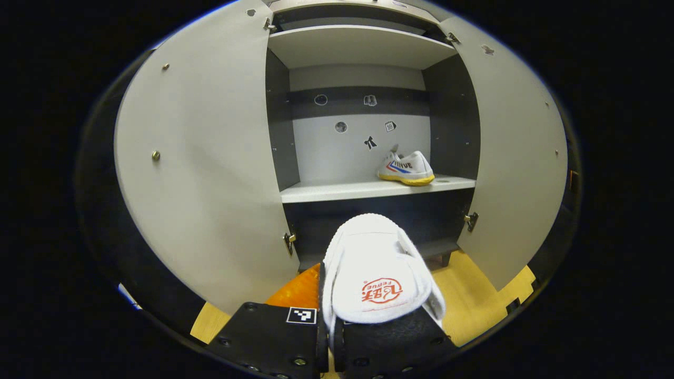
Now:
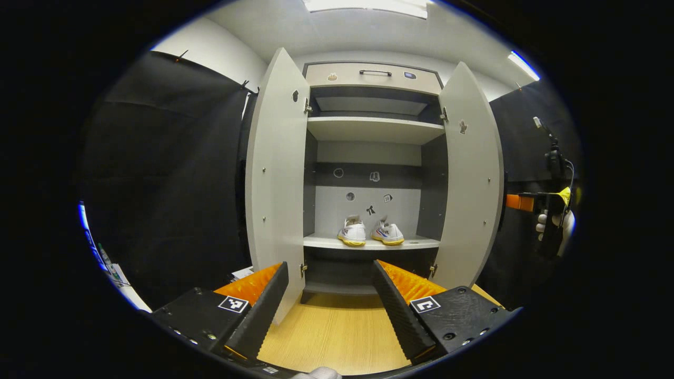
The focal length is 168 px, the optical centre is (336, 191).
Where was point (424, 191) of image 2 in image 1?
[433, 119]
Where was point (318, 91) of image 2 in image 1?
[283, 16]
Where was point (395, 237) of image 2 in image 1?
[423, 172]
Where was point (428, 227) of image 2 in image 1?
[447, 162]
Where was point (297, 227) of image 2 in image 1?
[268, 178]
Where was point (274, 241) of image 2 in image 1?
[213, 203]
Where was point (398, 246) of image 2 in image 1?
[427, 186]
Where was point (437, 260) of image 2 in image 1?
[474, 206]
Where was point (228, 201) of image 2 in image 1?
hidden
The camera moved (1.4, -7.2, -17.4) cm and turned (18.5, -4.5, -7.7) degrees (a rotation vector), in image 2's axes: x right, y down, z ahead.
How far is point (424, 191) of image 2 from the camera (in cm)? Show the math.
Match in image 1: (433, 119)
Lens distortion: too large to triangulate
Depth by eye: about 63.8 cm
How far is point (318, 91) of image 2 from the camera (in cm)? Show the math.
Match in image 1: (283, 16)
Lens distortion: too large to triangulate
Depth by eye: about 48.0 cm
